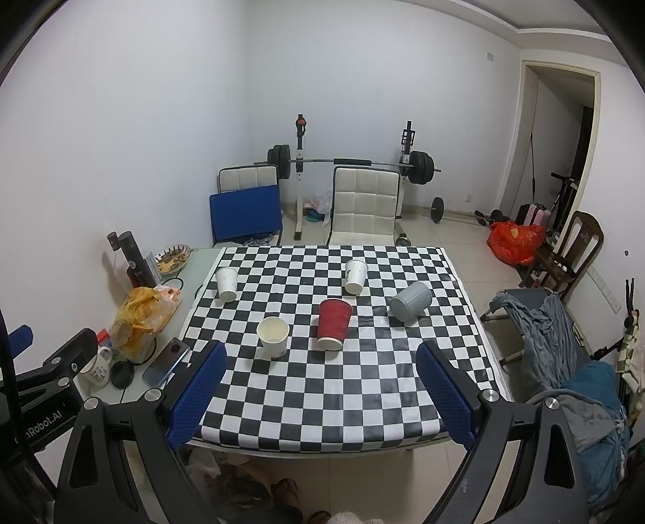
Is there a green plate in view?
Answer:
no
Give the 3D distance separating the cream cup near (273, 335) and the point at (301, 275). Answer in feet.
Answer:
1.1
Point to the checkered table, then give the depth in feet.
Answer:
(323, 395), 1.7 ft
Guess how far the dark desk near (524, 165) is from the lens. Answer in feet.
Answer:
can't see any dark desk
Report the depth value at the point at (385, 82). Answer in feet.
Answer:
6.1
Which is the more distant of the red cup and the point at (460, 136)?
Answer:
point at (460, 136)
